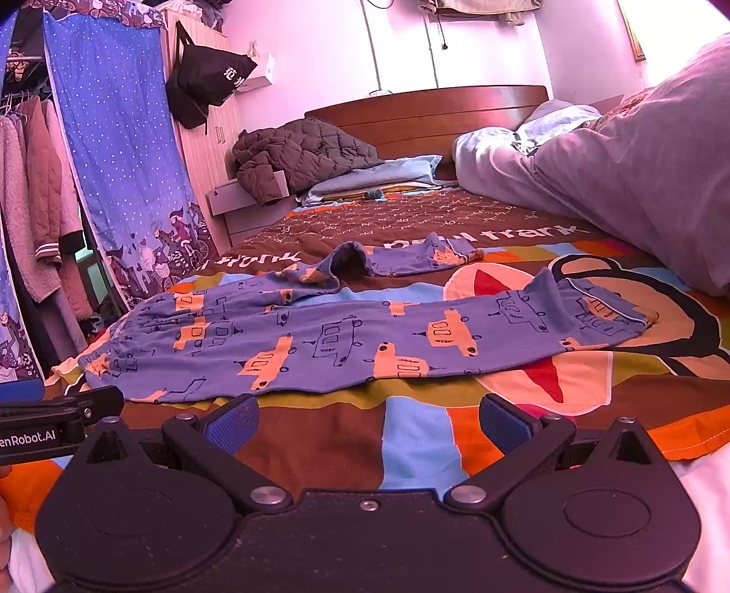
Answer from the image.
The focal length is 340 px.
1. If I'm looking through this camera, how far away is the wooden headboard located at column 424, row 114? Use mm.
1694 mm
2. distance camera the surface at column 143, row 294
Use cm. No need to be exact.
96 cm
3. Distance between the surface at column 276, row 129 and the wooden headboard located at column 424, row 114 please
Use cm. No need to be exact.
84 cm
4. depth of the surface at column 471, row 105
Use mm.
1639 mm
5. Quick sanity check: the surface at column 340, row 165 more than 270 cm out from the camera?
no
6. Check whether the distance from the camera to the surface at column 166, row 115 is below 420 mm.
no
